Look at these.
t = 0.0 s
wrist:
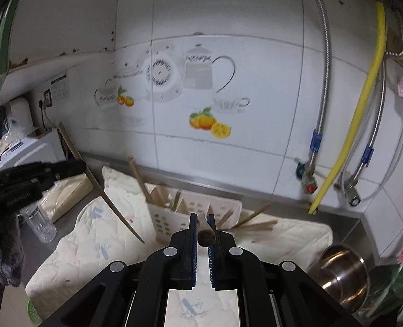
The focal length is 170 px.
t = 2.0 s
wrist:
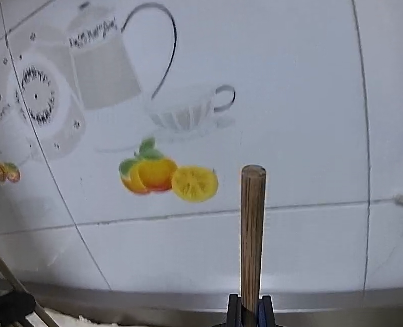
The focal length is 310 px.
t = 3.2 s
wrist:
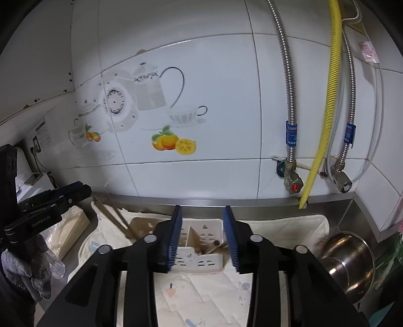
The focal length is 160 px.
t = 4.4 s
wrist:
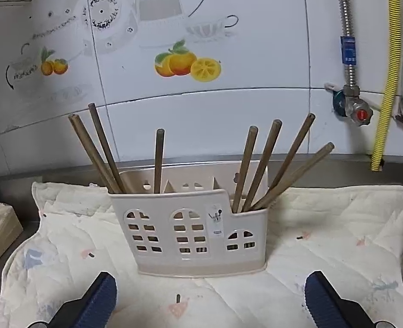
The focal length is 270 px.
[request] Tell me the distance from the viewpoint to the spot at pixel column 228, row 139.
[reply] Approx. 428 mm.
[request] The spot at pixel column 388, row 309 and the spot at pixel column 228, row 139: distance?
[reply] Approx. 349 mm.
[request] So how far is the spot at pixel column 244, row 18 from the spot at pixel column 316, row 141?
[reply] Approx. 223 mm.
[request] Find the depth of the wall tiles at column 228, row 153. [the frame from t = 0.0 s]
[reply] Approx. 407 mm.
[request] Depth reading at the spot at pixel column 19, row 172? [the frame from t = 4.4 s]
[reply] Approx. 531 mm.
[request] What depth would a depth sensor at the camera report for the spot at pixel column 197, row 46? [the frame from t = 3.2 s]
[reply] Approx. 210 mm.
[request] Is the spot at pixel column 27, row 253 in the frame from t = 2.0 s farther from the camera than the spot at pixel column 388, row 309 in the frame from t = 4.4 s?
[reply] Yes.
